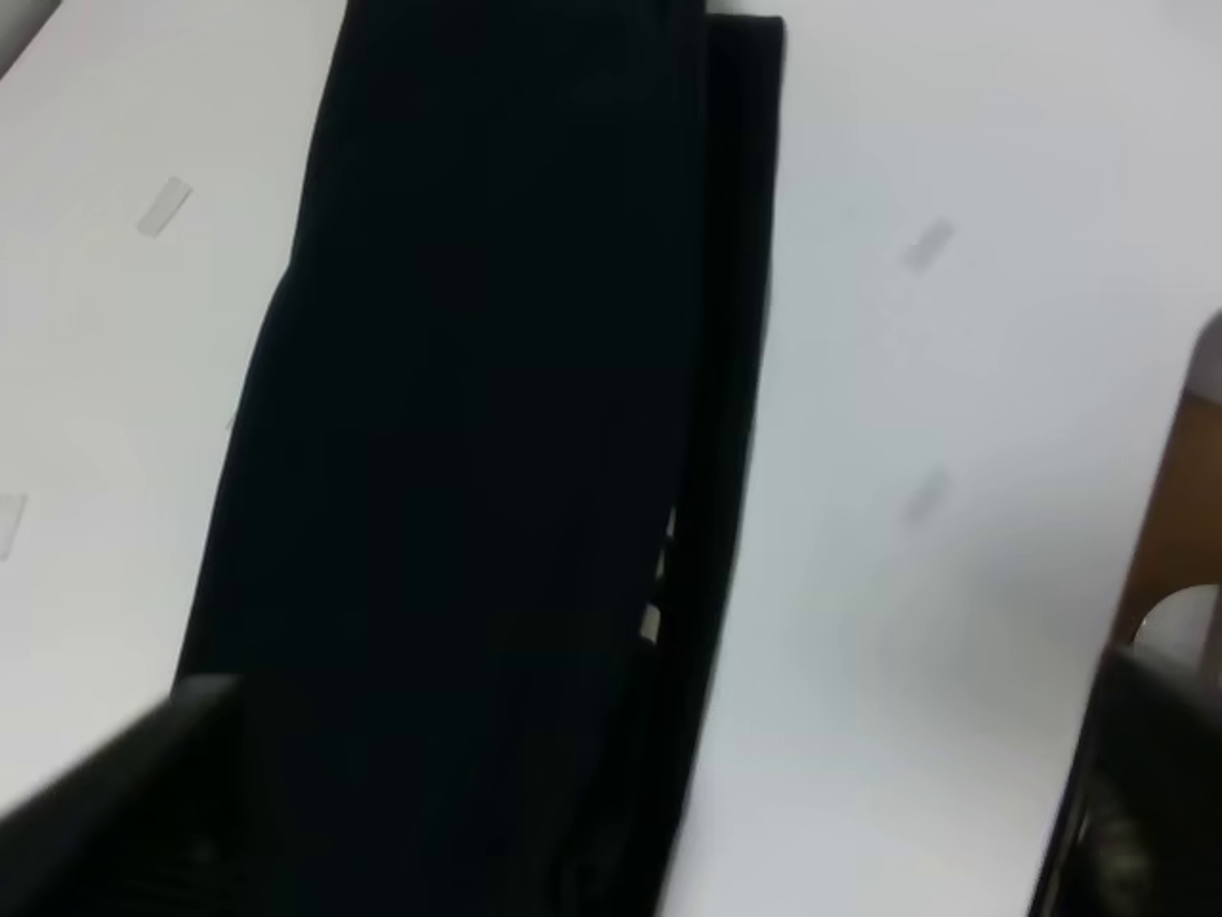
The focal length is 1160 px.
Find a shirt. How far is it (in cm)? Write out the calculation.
Pixel: (499, 440)
Edges: (239, 411), (737, 508)
Apparent size = sqrt((737 - 239)**2 + (508 - 411)**2) = 507 px
True size ~ 21.1 cm
Distance = focal length * true size / apparent size = 1160 * 21.1 / 507 = 48.3 cm
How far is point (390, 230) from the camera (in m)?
0.51
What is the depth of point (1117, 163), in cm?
52.3
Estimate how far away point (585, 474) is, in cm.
45.5
